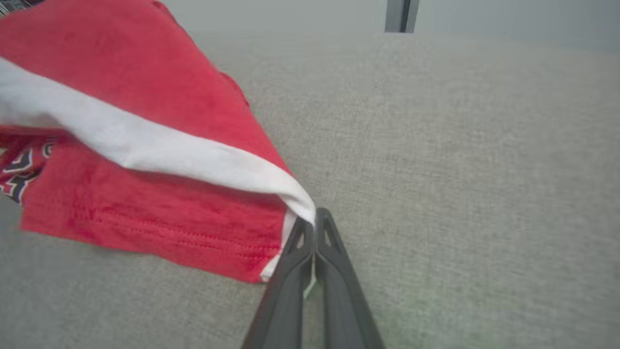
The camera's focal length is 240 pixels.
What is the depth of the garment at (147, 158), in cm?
13.0
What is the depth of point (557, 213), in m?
0.109
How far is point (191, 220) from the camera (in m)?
0.122
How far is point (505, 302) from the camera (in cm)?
9.2
